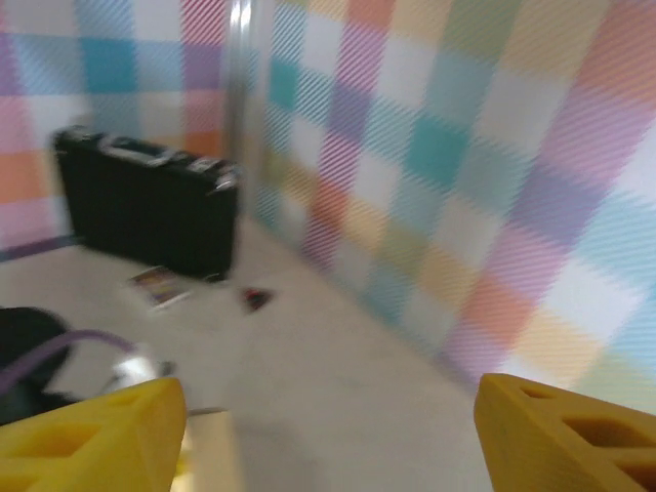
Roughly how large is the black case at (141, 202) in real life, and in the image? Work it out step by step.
Real size ≈ 29.0 cm
Endpoints: (63, 185), (235, 224)
Size in the image = sqrt((235 - 63)^2 + (224 - 185)^2) = 176 px
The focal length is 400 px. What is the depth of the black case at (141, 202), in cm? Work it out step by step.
Distance = focal length * real size / size in the image = 400 * 29.0 / 176 = 65.9 cm
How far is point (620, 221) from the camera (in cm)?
44.3
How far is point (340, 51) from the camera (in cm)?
65.7
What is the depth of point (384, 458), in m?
0.49
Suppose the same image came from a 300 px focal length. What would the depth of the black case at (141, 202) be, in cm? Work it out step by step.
Distance = focal length * real size / size in the image = 300 * 29.0 / 176 = 49.4 cm
